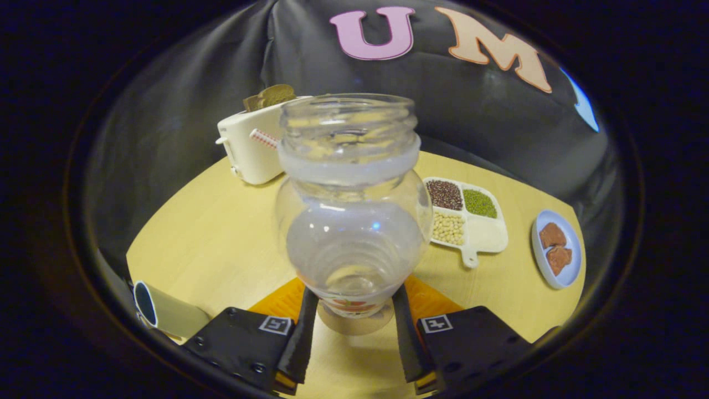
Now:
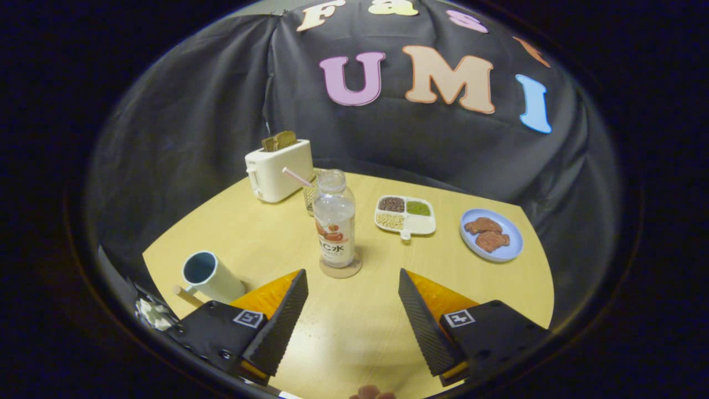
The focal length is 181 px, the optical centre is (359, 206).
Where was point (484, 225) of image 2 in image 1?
[554, 235]
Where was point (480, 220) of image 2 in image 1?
[550, 228]
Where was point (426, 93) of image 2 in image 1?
[474, 53]
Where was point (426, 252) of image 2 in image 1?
[492, 283]
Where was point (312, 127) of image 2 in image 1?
[323, 85]
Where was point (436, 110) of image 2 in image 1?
[487, 74]
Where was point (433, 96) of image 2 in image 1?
[484, 58]
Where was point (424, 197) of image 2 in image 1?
[481, 183]
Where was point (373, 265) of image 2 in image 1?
hidden
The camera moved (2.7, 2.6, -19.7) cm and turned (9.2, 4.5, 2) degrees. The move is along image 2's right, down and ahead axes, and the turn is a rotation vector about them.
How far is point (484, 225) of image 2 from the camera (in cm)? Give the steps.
In image 1: (554, 235)
Lens distortion: too large to triangulate
Depth ≈ 39.8 cm
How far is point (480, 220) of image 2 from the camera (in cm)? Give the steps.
In image 1: (550, 228)
Lens distortion: too large to triangulate
Depth ≈ 41.3 cm
